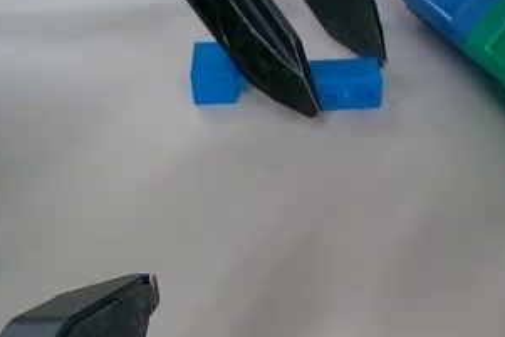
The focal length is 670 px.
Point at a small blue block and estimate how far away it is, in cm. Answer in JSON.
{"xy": [217, 81], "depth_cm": 28.4}
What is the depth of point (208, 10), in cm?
27.4
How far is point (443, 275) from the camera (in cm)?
21.8
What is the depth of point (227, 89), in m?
0.286
